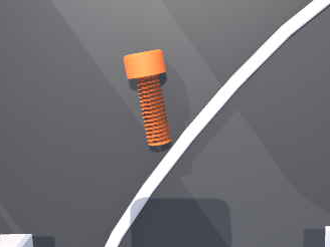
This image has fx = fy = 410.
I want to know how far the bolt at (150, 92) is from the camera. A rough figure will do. About 13 cm.
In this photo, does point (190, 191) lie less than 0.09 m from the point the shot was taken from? No.
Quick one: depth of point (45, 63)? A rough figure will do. About 14 cm.
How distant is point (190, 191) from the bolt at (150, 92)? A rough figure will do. About 4 cm.
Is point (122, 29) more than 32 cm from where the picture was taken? No.
